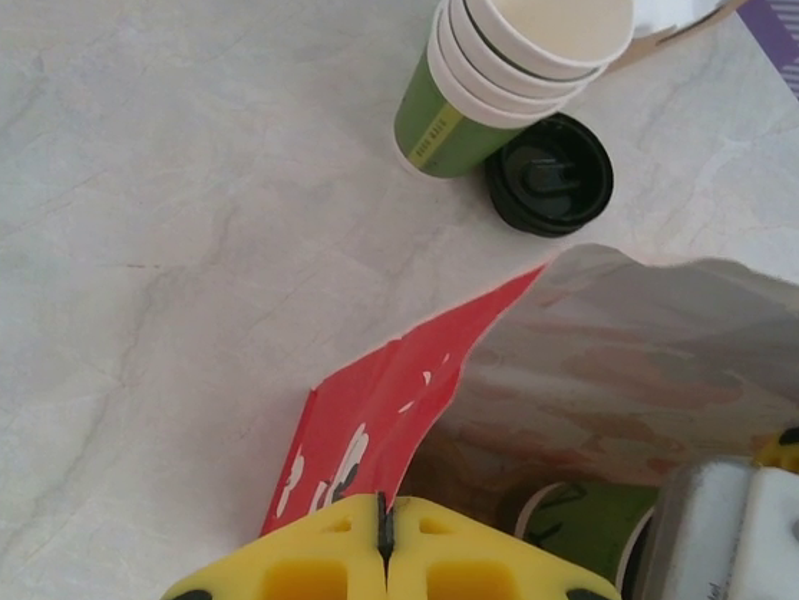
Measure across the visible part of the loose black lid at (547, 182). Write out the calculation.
True size ≈ 9.0 cm
Edge pixels: (500, 214), (601, 146)
Size in the image = √((601 - 500)² + (214 - 146)²) = 122 px
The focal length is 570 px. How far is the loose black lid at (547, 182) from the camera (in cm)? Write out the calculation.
Distance = focal length × true size / size in the image = 570 × 9.0 / 122 = 42.0 cm
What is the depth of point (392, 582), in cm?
6.6
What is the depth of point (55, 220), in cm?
31.8
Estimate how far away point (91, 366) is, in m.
0.307
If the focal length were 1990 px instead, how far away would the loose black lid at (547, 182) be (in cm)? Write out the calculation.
Distance = focal length × true size / size in the image = 1990 × 9.0 / 122 = 146.8 cm
